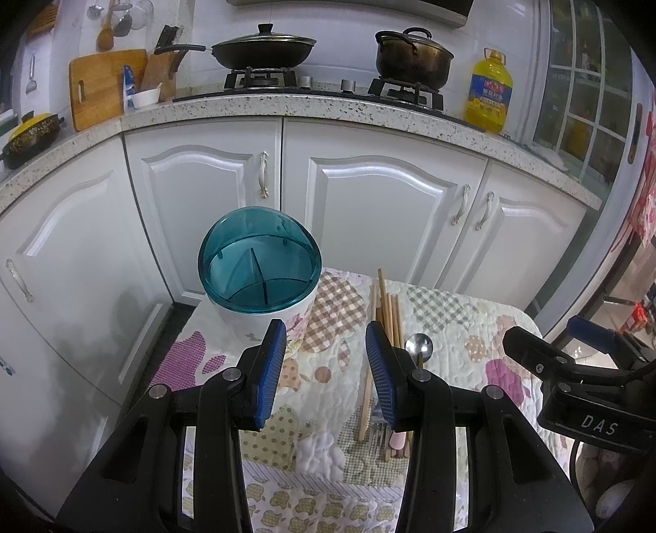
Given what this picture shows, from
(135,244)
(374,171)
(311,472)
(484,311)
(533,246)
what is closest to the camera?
(311,472)

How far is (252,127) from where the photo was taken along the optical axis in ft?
1.44

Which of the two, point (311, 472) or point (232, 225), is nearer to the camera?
point (311, 472)

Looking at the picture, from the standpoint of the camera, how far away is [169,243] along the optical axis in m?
0.67

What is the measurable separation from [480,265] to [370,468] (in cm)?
61.3

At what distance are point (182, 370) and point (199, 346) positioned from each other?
39mm

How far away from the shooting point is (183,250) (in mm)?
682

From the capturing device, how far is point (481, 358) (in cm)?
30.1

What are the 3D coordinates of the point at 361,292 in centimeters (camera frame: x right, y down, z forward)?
(5.6, 3.7, 38.2)

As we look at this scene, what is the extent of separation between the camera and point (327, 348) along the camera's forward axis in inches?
11.98

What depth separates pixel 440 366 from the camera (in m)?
0.29

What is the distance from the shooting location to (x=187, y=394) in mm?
70

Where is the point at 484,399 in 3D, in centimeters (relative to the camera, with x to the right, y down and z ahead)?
(5.3, 4.3, 6.3)

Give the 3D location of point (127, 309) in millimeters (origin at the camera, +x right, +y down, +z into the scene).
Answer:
(-596, 125, 587)

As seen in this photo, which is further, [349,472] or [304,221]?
[304,221]

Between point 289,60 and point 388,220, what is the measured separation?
54.8 centimetres

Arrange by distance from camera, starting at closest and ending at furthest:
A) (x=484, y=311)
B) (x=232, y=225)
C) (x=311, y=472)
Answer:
(x=311, y=472) → (x=232, y=225) → (x=484, y=311)

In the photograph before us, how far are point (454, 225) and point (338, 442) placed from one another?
52.9 centimetres

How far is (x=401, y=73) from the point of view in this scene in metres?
0.51

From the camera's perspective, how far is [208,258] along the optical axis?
233 mm

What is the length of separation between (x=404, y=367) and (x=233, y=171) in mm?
543

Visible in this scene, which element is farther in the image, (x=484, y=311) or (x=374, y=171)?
(x=374, y=171)

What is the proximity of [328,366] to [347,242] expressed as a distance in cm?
37.6
